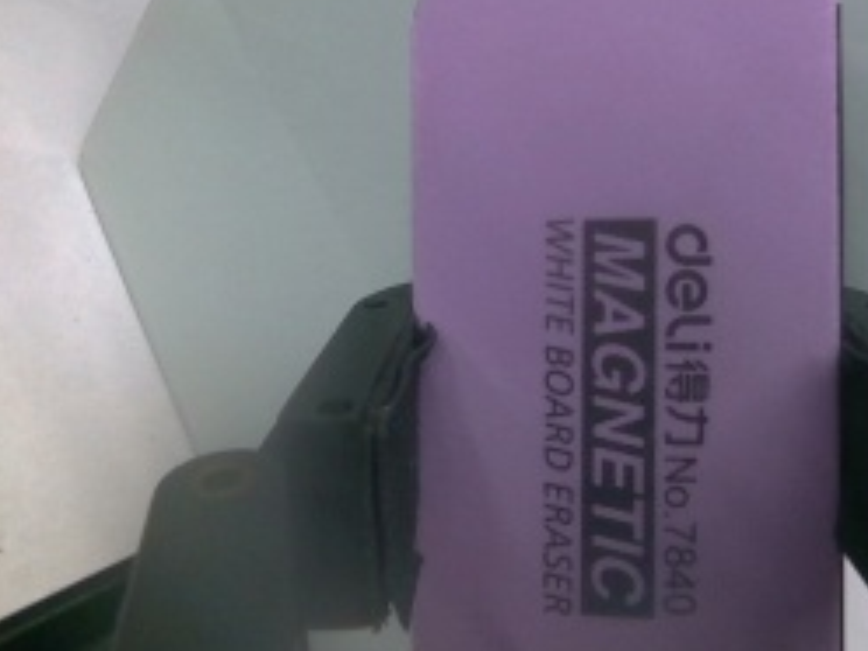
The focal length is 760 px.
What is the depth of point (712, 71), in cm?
8.6
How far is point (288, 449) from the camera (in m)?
0.073
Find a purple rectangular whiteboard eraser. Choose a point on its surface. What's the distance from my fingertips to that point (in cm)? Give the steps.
Where the fingertips would meet: at (607, 352), depth ≈ 11.2 cm
Purple rectangular whiteboard eraser: at (628, 589), depth ≈ 8.7 cm
Forward = object depth - fingertip depth = 8.7 - 11.2 = -2.5 cm
Right of the fingertips ≈ 0.0 cm
Down from the fingertips ≈ 2.6 cm
Total distance = √(forward² + right² + down²) = √((-2.5)² + 0.0² + 2.6²) = 3.6 cm
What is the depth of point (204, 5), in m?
0.197
